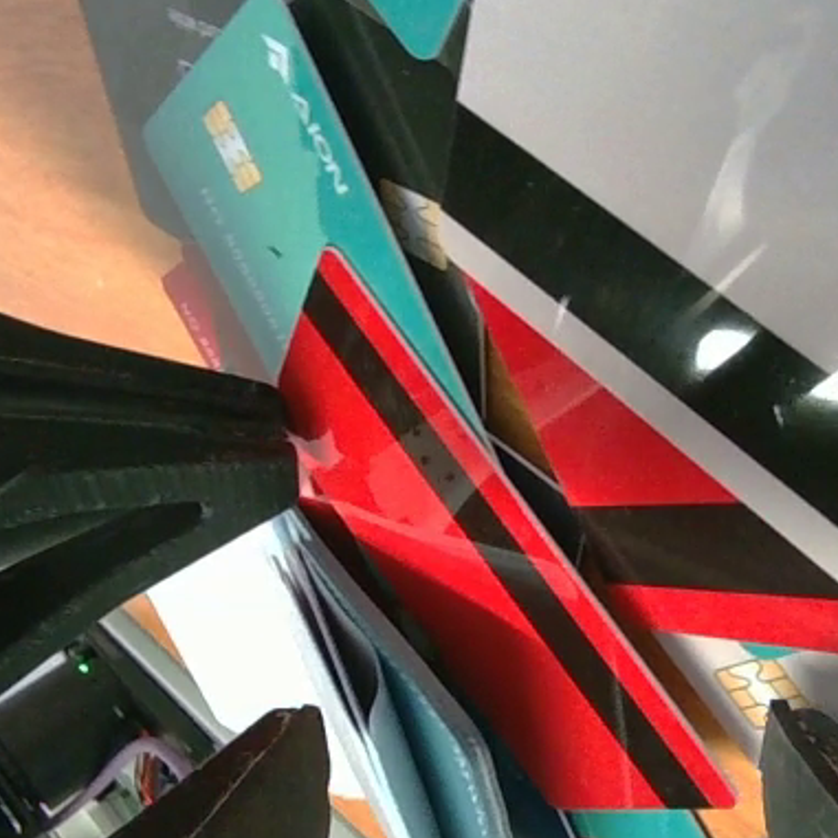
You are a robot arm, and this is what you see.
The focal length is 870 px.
<question>In the wrist camera image, does the teal card at (249,144) need to be moved right or left to be at the thin credit card at (524,634)?
Options: left | right</question>
<answer>right</answer>
<question>With the thin credit card at (524,634) as the fixed target, is the teal card at (249,144) moved down or up in the image?
Options: up | down</question>
<answer>down</answer>
